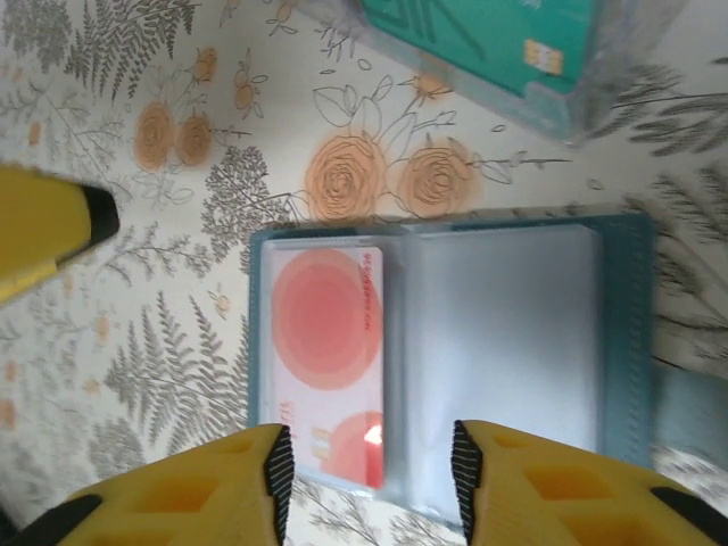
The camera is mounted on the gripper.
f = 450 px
The distance from the camera to pixel (586, 411) is 122 mm.
Looking at pixel (249, 523) and pixel (552, 168), the camera sits closer to pixel (249, 523).
In the comparison between the open card holder at (507, 341) and pixel (581, 85), the closer to the camera is pixel (581, 85).
Along the camera's viewing axis, pixel (671, 385) is 118 mm out.
The Euclidean distance from the open card holder at (507, 341) to pixel (651, 300) measures 39 mm.
Pixel (689, 243) and pixel (671, 385) sit about 38 mm from each other.
